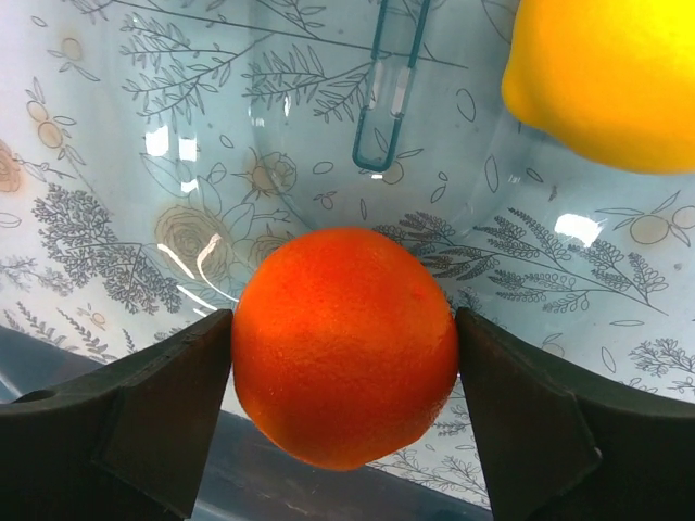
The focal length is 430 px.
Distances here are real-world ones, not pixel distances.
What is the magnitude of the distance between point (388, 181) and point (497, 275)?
0.180 feet

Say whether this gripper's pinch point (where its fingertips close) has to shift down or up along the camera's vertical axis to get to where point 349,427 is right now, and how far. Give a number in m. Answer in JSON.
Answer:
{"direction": "down", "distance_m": 0.023}

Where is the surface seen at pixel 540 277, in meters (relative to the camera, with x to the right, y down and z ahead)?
(0.072, 0.004, 0.158)

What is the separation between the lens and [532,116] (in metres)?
0.101

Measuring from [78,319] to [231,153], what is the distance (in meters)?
0.152

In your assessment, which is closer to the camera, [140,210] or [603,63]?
[603,63]

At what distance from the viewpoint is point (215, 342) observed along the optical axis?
129 mm

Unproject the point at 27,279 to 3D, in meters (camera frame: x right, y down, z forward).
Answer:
(-0.179, 0.008, 0.236)

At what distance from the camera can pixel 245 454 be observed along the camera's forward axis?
259 mm

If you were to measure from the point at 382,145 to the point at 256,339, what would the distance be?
0.079 meters

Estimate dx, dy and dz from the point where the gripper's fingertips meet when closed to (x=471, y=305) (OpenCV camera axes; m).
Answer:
(0.051, -0.003, 0.023)

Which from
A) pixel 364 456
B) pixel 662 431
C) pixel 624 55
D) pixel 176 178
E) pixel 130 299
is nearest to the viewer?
pixel 662 431

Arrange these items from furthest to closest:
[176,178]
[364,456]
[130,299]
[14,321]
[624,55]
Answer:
[14,321] → [130,299] → [176,178] → [364,456] → [624,55]

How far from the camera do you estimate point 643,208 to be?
0.452 ft

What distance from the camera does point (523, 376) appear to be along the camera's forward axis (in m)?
0.091

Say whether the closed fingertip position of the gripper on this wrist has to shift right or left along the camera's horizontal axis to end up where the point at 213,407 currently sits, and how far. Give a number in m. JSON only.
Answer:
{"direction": "left", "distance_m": 0.039}

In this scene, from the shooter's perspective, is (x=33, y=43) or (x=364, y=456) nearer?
(x=364, y=456)

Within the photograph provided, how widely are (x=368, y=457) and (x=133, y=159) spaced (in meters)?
0.151

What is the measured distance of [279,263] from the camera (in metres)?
0.129

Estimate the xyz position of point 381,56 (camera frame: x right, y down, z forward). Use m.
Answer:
(0.011, -0.067, 0.136)

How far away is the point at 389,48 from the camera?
13.4 centimetres

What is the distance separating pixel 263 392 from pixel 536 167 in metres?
0.111

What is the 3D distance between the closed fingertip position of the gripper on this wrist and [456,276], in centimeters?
5.0

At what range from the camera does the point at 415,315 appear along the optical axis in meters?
0.117

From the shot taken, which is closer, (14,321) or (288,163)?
(288,163)

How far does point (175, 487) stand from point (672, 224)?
16.6cm

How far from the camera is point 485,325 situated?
0.125m
